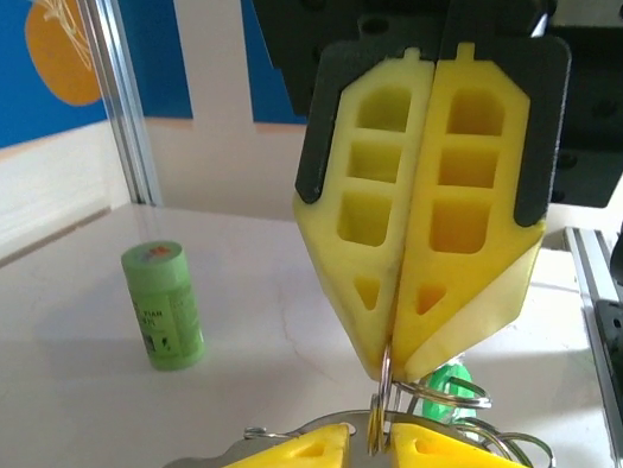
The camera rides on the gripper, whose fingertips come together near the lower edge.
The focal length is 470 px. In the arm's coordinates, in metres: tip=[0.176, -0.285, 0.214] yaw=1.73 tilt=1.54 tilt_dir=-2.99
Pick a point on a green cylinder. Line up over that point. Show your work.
Green cylinder: pixel (156, 269)
Spot straight below the gripper: (369, 448)
Error right in the picture ≈ -0.168 m
Error up in the picture ≈ 0.263 m
Picture right, in the arm's axes = (cos(yaw), sin(yaw)) = (cos(1.73), sin(1.73)) = (-0.159, 0.987)
Picture up, in the arm's axes = (-sin(yaw), cos(yaw)) = (-0.987, -0.159)
Move = error right × picture right + error up × picture up = -0.168 × (-0.159, 0.987) + 0.263 × (-0.987, -0.159) = (-0.233, -0.208) m
Goal = tip + move = (0.176, -0.285) + (-0.233, -0.208) = (-0.057, -0.493) m
Length of the move = √((-0.233)² + (-0.208)²) = 0.312 m
Lined up before moving (within 0.02 m)? 0.312 ≥ 0.02, so no
